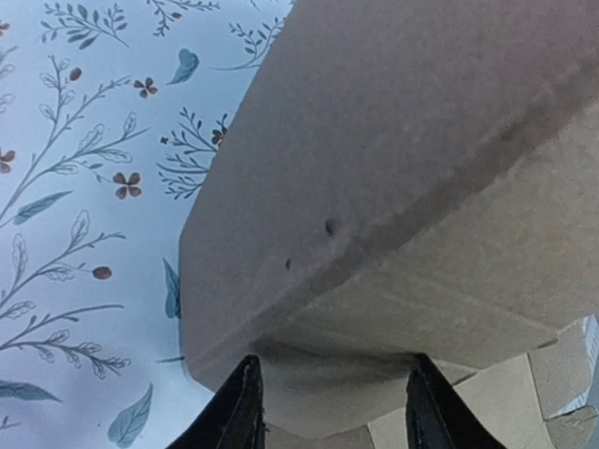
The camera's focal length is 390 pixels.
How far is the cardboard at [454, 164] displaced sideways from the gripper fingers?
Right by 1.6 centimetres
